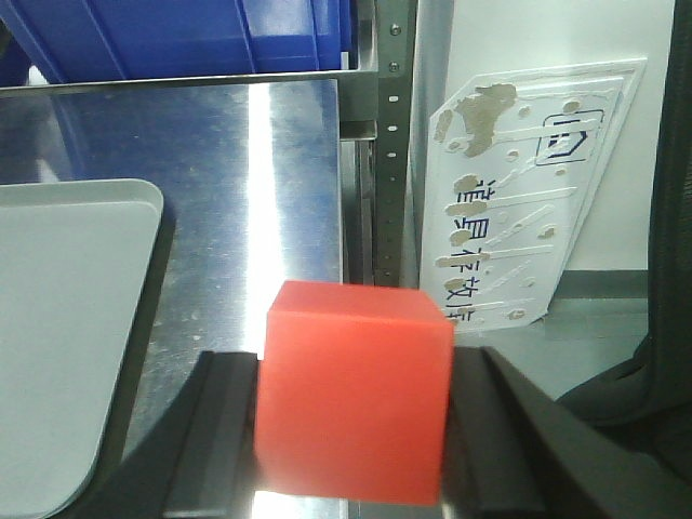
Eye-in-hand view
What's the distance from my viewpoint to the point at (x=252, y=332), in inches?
13.3 inches
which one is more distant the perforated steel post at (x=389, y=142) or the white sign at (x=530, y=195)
the white sign
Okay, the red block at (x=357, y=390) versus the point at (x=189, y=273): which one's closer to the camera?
the red block at (x=357, y=390)
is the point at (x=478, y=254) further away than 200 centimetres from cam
no
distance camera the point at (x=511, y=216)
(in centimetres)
95.7 centimetres
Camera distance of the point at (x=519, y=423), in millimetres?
86 millimetres
